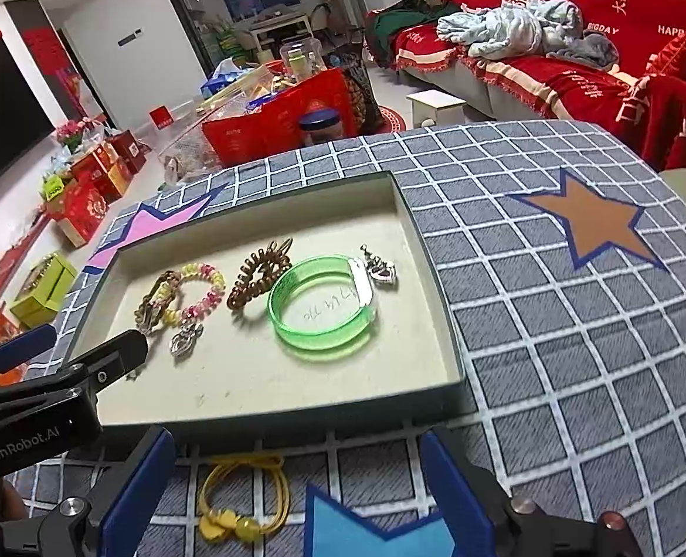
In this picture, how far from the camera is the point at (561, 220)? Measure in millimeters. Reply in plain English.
In camera coordinates, the point at (561, 220) has a depth of 275 millimeters.
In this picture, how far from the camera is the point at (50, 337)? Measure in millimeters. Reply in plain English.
In camera coordinates, the point at (50, 337) has a depth of 189 millimeters.
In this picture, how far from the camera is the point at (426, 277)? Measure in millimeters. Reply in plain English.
In camera coordinates, the point at (426, 277) has a depth of 231 millimeters.
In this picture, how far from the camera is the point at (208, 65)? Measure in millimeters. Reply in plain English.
In camera coordinates, the point at (208, 65) has a depth of 4136 millimeters.
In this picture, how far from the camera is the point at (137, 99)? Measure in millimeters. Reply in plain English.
In camera coordinates, the point at (137, 99) has a depth of 3683 millimeters.
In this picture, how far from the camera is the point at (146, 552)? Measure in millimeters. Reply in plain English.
In camera coordinates, the point at (146, 552) has a depth of 141 millimeters.
